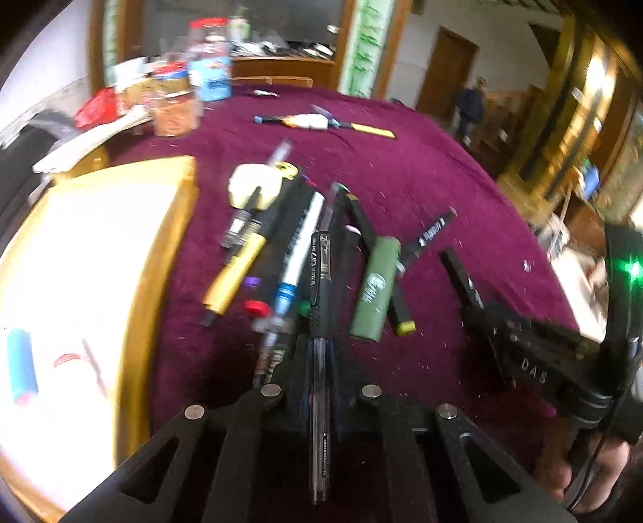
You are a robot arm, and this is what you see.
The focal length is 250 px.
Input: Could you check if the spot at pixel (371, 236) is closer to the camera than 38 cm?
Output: yes
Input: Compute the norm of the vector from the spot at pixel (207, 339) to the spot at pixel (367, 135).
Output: roughly 43.2 cm
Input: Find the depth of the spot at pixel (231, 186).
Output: It's about 21.5 cm away.
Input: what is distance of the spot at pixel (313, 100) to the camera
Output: Depth: 51.6 cm.
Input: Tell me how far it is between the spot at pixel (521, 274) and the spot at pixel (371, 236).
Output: They're about 21.7 cm apart.
